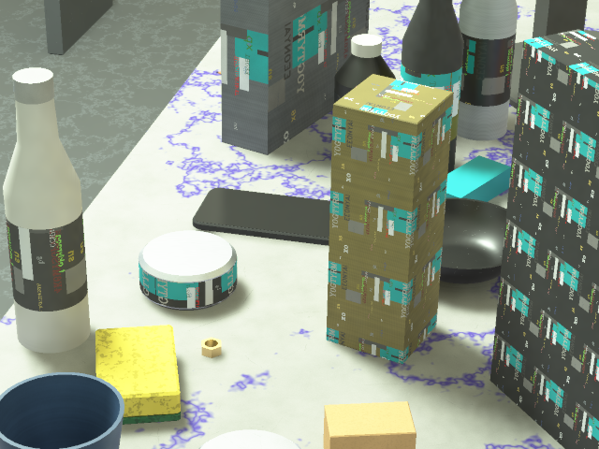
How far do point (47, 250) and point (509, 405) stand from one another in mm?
379

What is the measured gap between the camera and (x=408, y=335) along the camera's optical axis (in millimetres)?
1145

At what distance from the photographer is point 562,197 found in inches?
39.03

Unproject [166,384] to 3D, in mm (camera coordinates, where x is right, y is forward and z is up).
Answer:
(-101, 1076, -121)

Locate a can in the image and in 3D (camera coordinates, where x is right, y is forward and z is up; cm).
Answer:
(187, 270), at (-9.4, 120.6, -3.9)

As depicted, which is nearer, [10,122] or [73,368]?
[73,368]

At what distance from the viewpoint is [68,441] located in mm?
1000

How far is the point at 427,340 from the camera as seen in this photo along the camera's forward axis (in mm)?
1182

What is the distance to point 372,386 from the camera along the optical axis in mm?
1124

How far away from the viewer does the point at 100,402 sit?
980 millimetres

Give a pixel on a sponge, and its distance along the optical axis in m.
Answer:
(141, 370), 1.091 m

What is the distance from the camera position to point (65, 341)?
1156mm

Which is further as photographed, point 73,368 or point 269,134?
point 269,134

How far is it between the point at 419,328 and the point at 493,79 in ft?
1.339

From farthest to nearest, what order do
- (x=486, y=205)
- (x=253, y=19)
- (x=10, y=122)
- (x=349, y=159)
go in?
(x=10, y=122)
(x=253, y=19)
(x=486, y=205)
(x=349, y=159)

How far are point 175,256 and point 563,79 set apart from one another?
0.409m

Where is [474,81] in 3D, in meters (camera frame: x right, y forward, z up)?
(0.183, 1.485, 0.148)

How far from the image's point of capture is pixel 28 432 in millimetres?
985

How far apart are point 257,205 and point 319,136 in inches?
7.19
